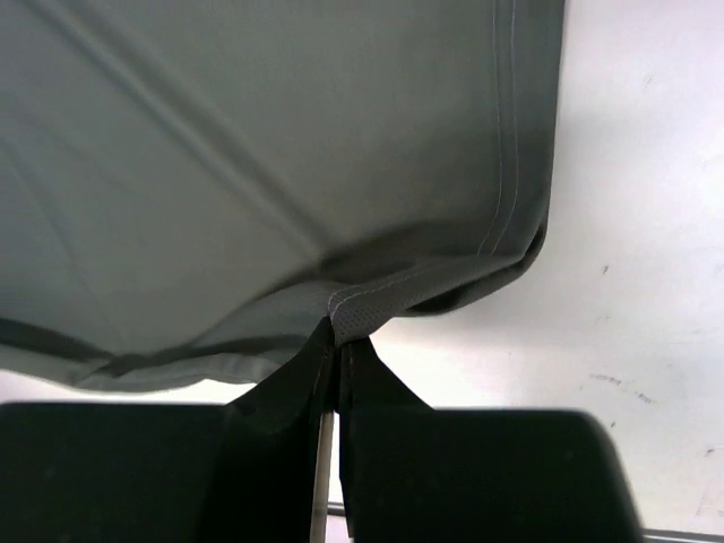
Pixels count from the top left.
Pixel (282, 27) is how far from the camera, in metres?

About 0.159 metres.

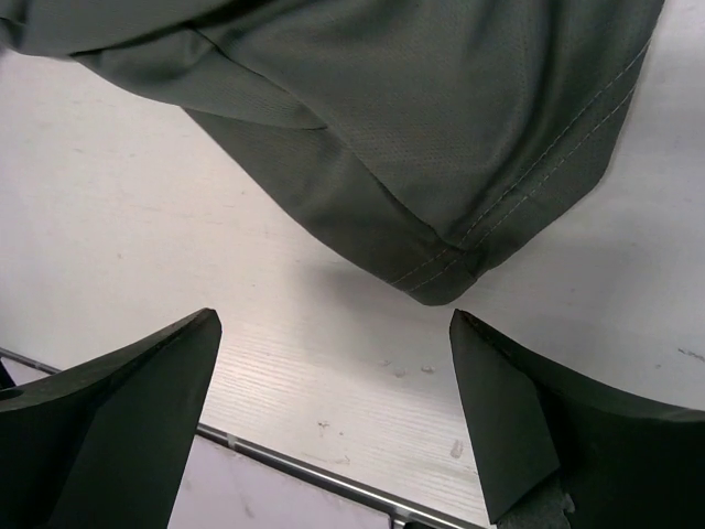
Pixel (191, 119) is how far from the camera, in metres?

About 0.186 metres.

